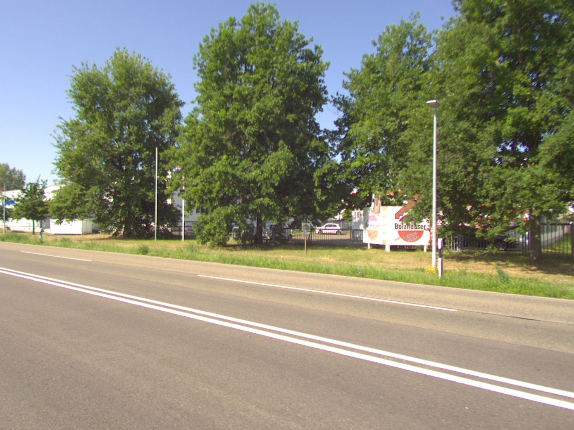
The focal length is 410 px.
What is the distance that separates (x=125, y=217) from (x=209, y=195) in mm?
12240

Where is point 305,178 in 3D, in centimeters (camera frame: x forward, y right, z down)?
(2451, 103, -212)

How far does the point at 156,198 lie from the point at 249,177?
11557 millimetres

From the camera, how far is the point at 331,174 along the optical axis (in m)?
23.5

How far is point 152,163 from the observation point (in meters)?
32.7

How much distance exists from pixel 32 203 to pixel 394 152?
40769 mm

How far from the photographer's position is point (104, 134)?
100 ft

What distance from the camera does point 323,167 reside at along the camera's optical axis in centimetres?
2290

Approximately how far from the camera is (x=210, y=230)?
21.3 metres

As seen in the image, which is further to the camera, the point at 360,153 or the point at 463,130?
the point at 360,153

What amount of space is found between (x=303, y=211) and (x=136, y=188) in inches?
561

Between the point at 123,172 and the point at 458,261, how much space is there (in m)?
25.3

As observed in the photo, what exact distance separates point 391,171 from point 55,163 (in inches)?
1108

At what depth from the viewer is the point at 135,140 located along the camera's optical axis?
3082 cm

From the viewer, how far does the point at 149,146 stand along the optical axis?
32.5 m

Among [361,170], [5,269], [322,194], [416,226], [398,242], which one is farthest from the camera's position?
[361,170]

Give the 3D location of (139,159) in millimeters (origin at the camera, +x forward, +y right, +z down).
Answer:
(32109, -11887, -4385)

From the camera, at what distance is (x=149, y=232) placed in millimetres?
37242

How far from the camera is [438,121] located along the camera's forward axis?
16.1 metres

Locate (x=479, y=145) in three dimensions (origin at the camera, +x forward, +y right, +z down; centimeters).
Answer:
(1551, 687, -245)

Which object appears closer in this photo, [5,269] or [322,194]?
[5,269]

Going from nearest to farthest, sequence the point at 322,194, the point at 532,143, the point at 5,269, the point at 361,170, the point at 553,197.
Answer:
the point at 5,269 < the point at 553,197 < the point at 532,143 < the point at 322,194 < the point at 361,170

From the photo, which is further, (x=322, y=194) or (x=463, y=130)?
(x=322, y=194)
